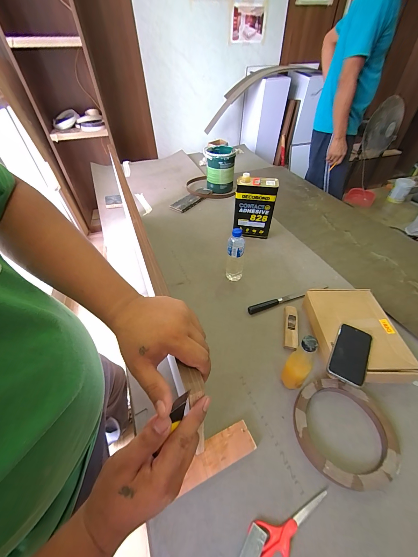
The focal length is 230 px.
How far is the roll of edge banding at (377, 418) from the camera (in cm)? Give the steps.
Edge pixels: (346, 384), (346, 488)
Physical size ≈ 23.5 cm
Size in pixels = 488 − 384 = 104 px
Depth = focal length × physical size ÷ size in pixels = 230 × 23.5 ÷ 104 = 52.0 cm
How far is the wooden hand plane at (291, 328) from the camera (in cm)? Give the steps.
Edge pixels: (291, 306), (291, 350)
Physical size ≈ 13.6 cm
Size in pixels = 350 − 306 = 44 px
Depth = focal length × physical size ÷ size in pixels = 230 × 13.6 ÷ 44 = 71.1 cm
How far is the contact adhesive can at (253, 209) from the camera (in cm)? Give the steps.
Edge pixels: (259, 177), (247, 237)
Physical size ≈ 26.7 cm
Size in pixels = √((259 − 247)² + (237 − 177)²) = 61 px
Depth = focal length × physical size ÷ size in pixels = 230 × 26.7 ÷ 61 = 100.7 cm
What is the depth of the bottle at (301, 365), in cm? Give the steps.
Edge pixels: (313, 336), (287, 388)
Physical size ≈ 13.5 cm
Size in pixels = √((313 − 287)² + (388 − 336)²) = 58 px
Depth = focal length × physical size ÷ size in pixels = 230 × 13.5 ÷ 58 = 53.5 cm
